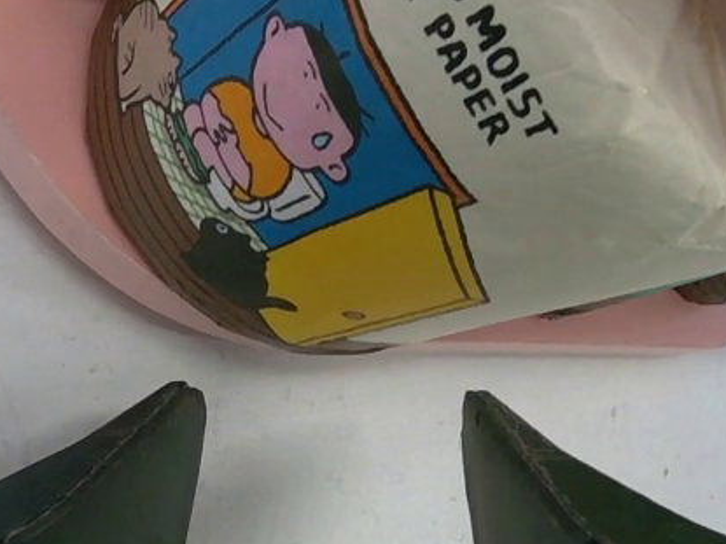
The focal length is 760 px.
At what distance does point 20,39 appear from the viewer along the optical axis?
160 mm

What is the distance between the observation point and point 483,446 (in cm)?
11.9

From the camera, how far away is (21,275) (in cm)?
17.6

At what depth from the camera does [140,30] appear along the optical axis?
0.14m

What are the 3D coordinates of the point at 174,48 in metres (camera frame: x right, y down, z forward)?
(-0.033, -0.039, 0.134)

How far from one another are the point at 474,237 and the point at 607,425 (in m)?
0.23

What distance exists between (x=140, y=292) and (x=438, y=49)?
0.346 feet

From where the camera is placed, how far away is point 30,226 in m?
0.18

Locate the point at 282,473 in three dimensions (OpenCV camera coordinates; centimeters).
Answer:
(-2.3, 5.6, 20.9)

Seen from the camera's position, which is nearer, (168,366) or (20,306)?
(20,306)

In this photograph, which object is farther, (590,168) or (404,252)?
(404,252)

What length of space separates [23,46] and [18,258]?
1.89 inches

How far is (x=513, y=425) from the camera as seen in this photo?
11.6cm

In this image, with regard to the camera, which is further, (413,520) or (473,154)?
(413,520)

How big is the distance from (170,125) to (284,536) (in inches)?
4.73

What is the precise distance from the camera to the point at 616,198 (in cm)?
10.1

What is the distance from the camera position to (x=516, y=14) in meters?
0.09

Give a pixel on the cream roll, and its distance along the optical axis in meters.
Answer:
(459, 118), 0.101 meters
